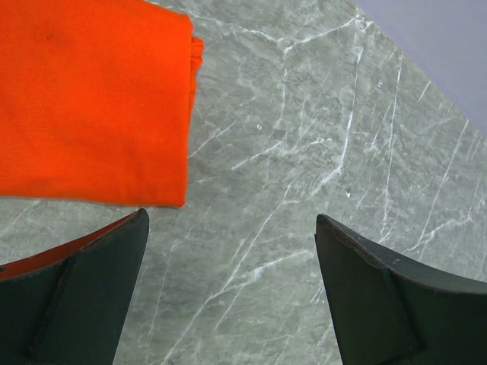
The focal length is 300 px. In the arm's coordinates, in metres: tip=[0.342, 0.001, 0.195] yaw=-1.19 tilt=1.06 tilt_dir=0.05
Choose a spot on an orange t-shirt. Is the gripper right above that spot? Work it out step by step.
Orange t-shirt: at (99, 84)
Where the gripper would land: (149, 214)
Offset right in the image ≈ -0.056 m
Offset up in the image ≈ 0.115 m
Image right, in the arm's axes = (cos(yaw), sin(yaw)) = (cos(-1.19), sin(-1.19)) = (0.372, -0.928)
Image up, in the arm's axes = (-sin(yaw), cos(yaw)) = (0.928, 0.372)
Move = offset right × image right + offset up × image up = -0.056 × (0.372, -0.928) + 0.115 × (0.928, 0.372) = (0.086, 0.095) m
New position = tip + move = (0.342, 0.001) + (0.086, 0.095) = (0.428, 0.096) m
Distance to move = √(0.086² + 0.095²) = 0.128 m
Lined up (within 0.02 m)? 0.128 ≥ 0.02, so no
